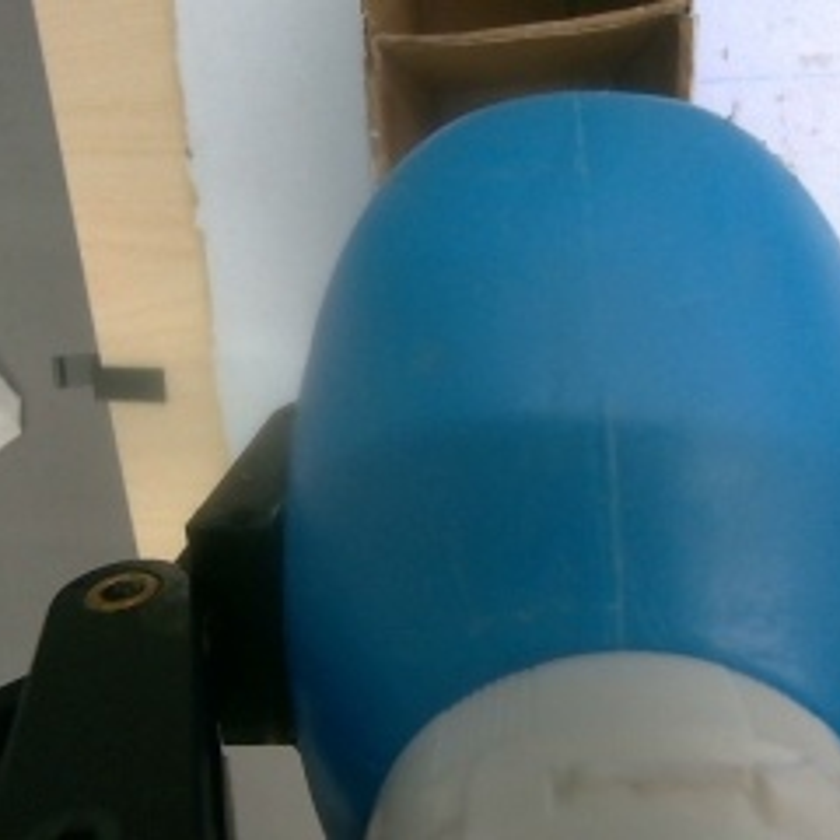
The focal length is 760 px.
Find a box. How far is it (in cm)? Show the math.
Position in the image: (530, 43)
Edge pixels: (369, 84), (687, 84)
Size in the image = 687 - 369 = 318 px
Physical size ≈ 9.8 cm
Distance from the camera = focal length · physical size / size in the image = 760 · 9.8 / 318 = 23.4 cm
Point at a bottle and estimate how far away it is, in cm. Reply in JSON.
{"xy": [607, 404], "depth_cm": 6.4}
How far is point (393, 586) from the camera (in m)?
0.065
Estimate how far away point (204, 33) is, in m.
0.394
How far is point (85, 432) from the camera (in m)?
1.168
